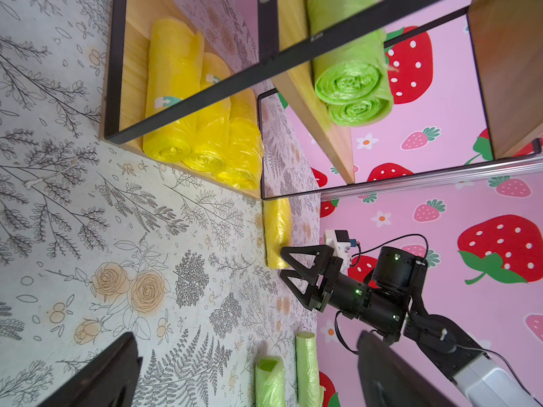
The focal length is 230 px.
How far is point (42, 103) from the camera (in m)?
0.172
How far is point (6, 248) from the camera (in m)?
0.148
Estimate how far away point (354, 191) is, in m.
0.860
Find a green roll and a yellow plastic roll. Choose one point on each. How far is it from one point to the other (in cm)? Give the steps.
Green roll: pixel (270, 366), depth ~ 36.7 cm
Yellow plastic roll: pixel (175, 44), depth ~ 22.4 cm
Difference across the image ~ 40.3 cm
Depth difference = 36.7 - 22.4 = 14.3 cm
Total distance = sqrt(difference across the image**2 + depth difference**2) = sqrt(40.3**2 + 14.3**2) = 42.8 cm
